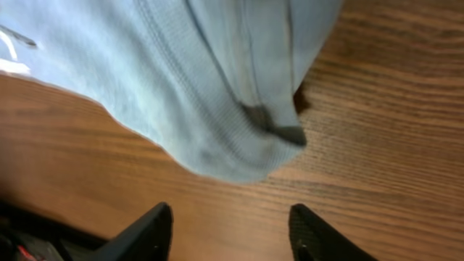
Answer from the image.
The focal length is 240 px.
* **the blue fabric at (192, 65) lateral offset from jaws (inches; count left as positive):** 0.8
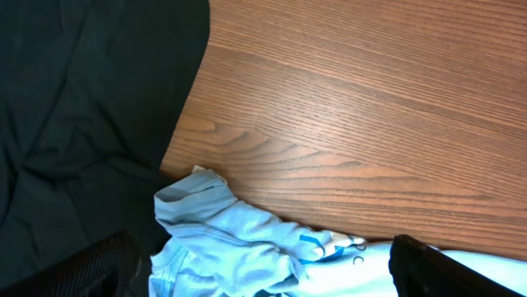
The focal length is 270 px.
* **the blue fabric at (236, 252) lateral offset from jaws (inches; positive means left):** 1.3
